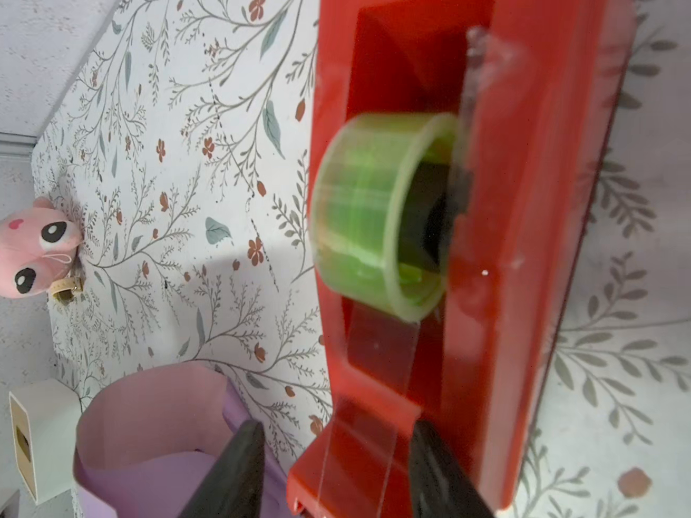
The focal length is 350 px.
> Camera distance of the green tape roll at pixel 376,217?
Approximately 2.5 inches
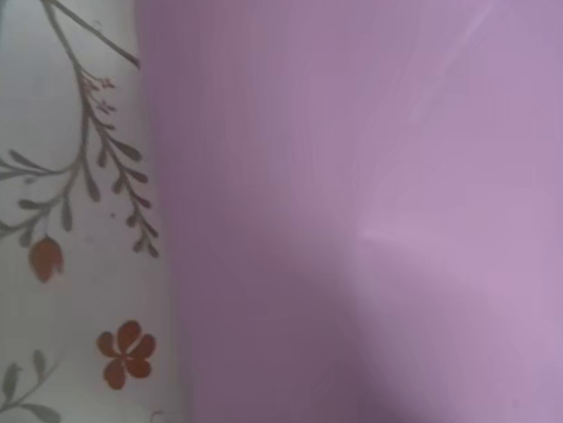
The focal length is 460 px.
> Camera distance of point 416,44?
Approximately 3.6 inches
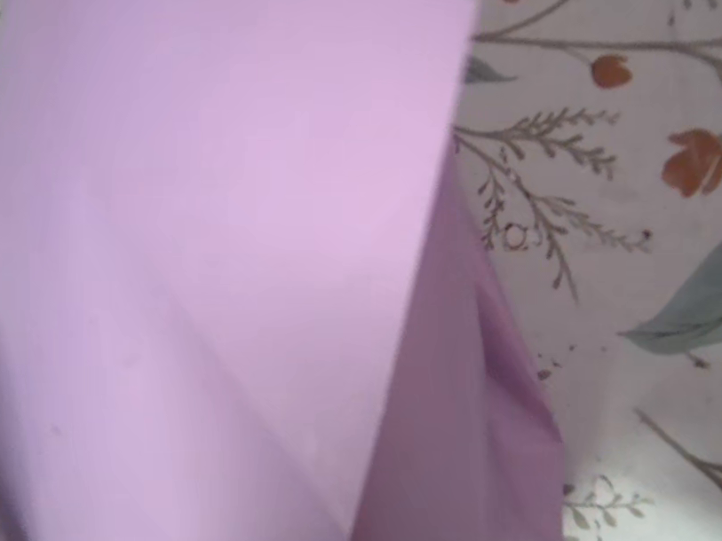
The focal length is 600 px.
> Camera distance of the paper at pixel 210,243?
Approximately 2.9 inches
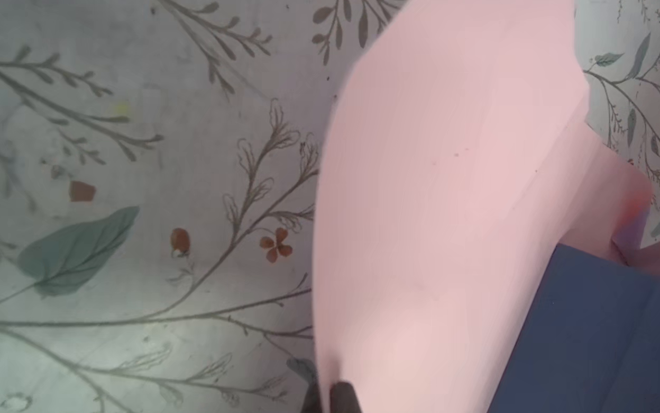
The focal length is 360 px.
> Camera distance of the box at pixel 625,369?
Approximately 6.9 inches
